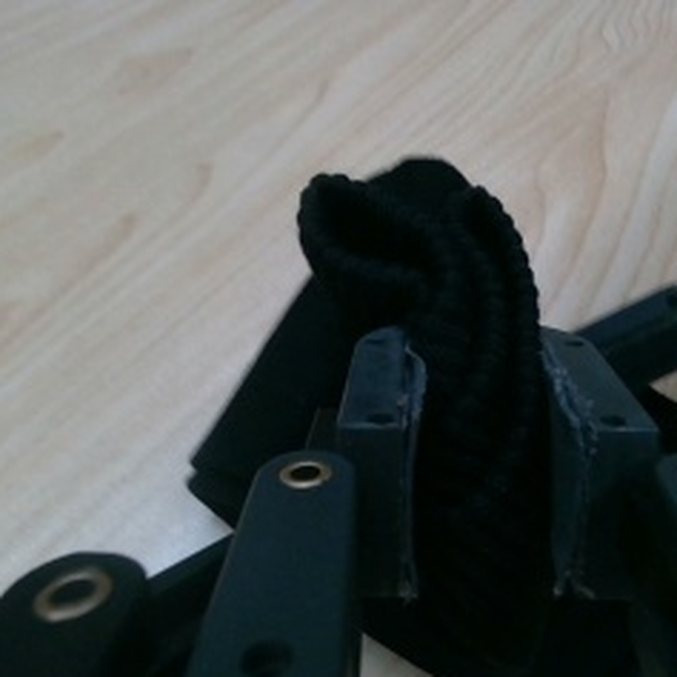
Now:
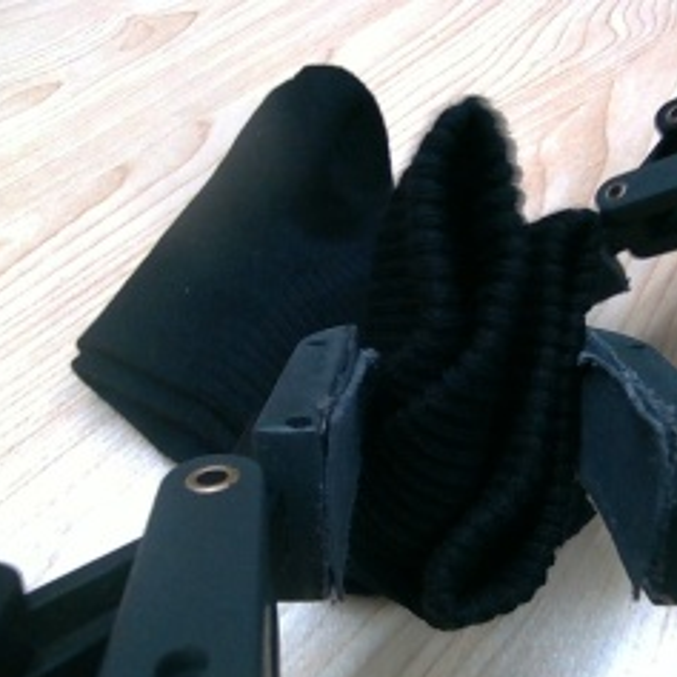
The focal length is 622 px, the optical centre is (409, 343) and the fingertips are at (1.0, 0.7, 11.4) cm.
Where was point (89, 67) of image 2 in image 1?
[89, 114]
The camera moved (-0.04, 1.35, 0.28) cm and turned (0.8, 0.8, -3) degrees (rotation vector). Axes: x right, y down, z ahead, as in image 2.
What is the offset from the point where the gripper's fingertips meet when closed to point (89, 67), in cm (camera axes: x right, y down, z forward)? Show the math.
Match in image 1: (89, 114)
Lens distortion: small
With the camera's turn undone = (89, 114) rotated by (-0.8, -0.8, 3) degrees = (92, 106)
Disparity in y = 106 - 67 = 39 px
Pixels from centre = 106 - 343 = -237 px
Depth = (focal length × move down - pixels from centre × move ahead) / disparity = (622 × 1.35 - (-237) × 0.28) / 39 = (839.7 - (-66.36)) / 39 = 906.06 / 39 = 23.2 cm
Right of the camera = (x - centre x) × depth / focal length = (89 - 409) × 23.2 / 622 = -11.9 cm
Down from the camera = (y - centre y) × depth / focal length = (67 - 343) × 23.2 / 622 = -10.3 cm
From the fingertips = (right, down, depth) - fingertips = (-11.9, -10.3, 23.2) - (1.0, 0.7, 11.4) = (-12.9, -11.0, 11.8) cm
If I closed now, would that point be between the fingertips? no
